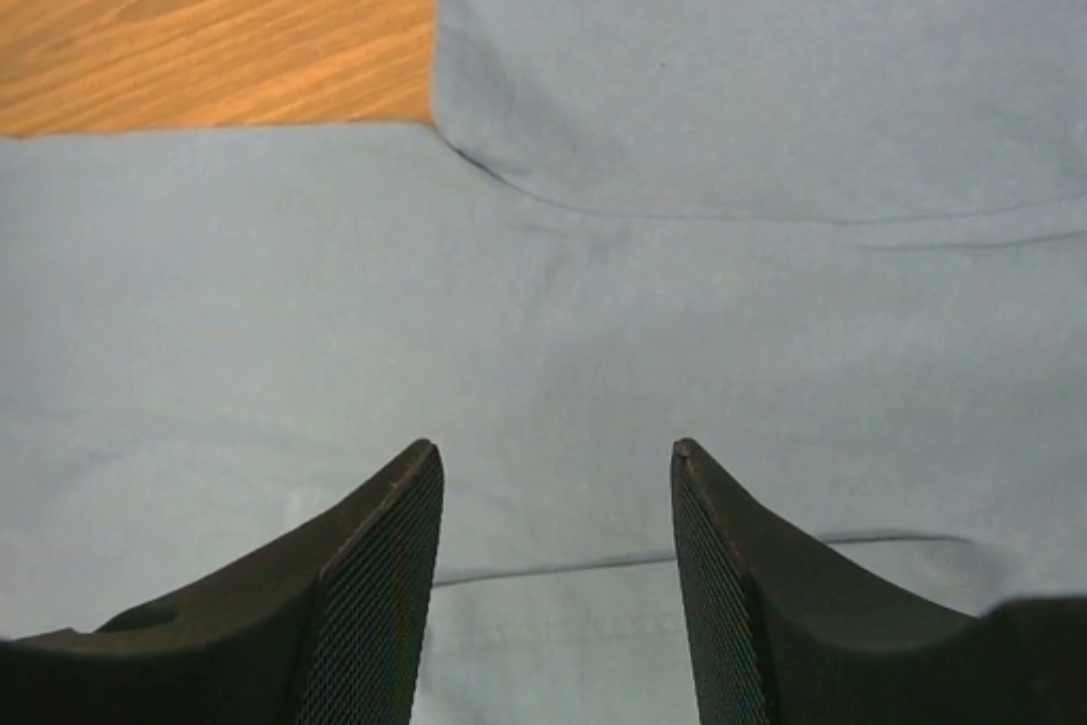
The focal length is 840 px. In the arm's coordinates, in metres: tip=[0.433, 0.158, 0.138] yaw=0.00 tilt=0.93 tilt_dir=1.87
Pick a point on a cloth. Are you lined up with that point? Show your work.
Cloth: pixel (943, 284)
Going straight down, the gripper lands at: (709, 411)
Offset right in the picture ≈ 0.067 m
Offset up in the picture ≈ 0.037 m
Picture right, in the arm's axes = (cos(yaw), sin(yaw)) = (cos(0.00), sin(0.00)) = (1.000, 0.000)
Picture up, in the arm's axes = (-sin(yaw), cos(yaw)) = (0.000, 1.000)
Move = offset right * picture right + offset up * picture up = 0.067 * (1.000, 0.000) + 0.037 * (0.000, 1.000) = (0.067, 0.037) m
Goal = tip + move = (0.433, 0.158) + (0.067, 0.037) = (0.500, 0.195) m
Distance to move = sqrt(0.067^2 + 0.037^2) = 0.077 m
Lined up (within 0.02 m)? 0.077 >= 0.02, so no
